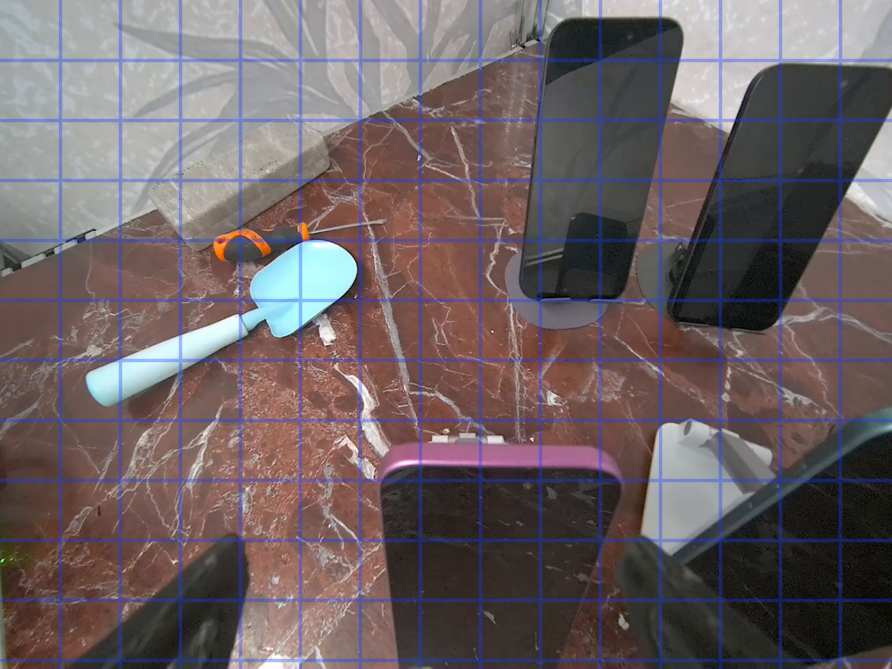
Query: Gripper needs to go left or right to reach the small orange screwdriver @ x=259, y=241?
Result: Left for the small orange screwdriver @ x=259, y=241.
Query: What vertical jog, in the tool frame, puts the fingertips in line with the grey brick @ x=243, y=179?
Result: You need 2.1 inches up.
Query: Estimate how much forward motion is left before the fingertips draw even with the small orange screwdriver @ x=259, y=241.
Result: Around 10.6 inches forward.
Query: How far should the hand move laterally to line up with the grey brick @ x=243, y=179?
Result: Best guess: 6.6 inches left.
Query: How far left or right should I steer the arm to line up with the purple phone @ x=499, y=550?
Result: Something like 0.9 inches right.
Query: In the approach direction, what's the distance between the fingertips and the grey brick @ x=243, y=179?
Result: Still 12.3 inches.
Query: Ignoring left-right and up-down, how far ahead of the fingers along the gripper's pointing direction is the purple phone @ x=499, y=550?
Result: Still 0.7 inches.
